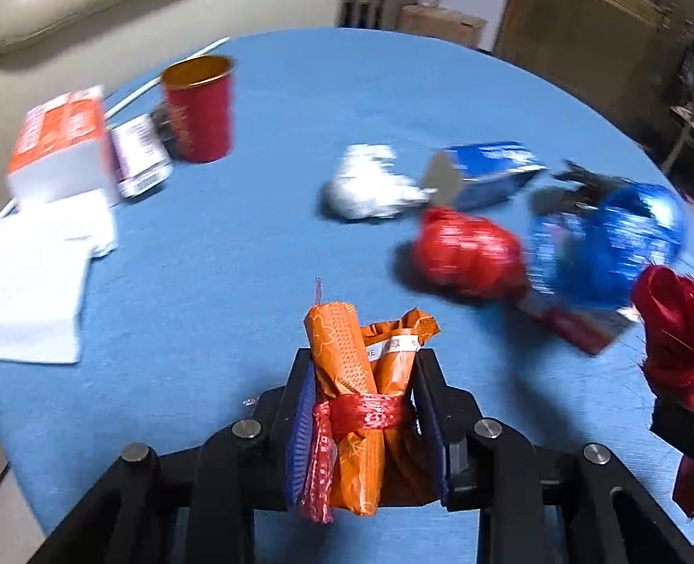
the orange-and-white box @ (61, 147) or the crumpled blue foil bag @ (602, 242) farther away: the orange-and-white box
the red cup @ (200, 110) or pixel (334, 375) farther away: the red cup @ (200, 110)
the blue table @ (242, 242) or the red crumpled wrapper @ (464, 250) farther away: the blue table
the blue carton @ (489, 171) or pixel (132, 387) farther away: the blue carton @ (489, 171)
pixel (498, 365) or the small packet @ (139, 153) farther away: the small packet @ (139, 153)
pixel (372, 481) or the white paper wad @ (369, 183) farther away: the white paper wad @ (369, 183)
